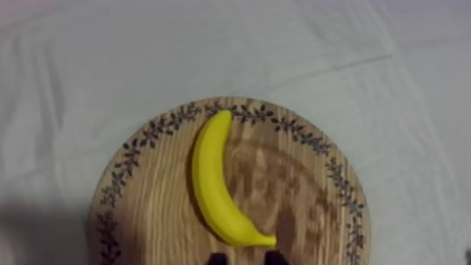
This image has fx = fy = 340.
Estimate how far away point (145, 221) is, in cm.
35.9
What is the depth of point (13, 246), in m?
0.323
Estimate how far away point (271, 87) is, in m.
0.433
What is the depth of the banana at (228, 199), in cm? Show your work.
True size: about 13.7 cm
Edge pixels: (203, 127), (245, 245)
Size in pixels = sqrt((245 - 203)^2 + (245 - 127)^2) = 125 px
Distance = focal length * true size / size in pixels = 340 * 13.7 / 125 = 37.3 cm
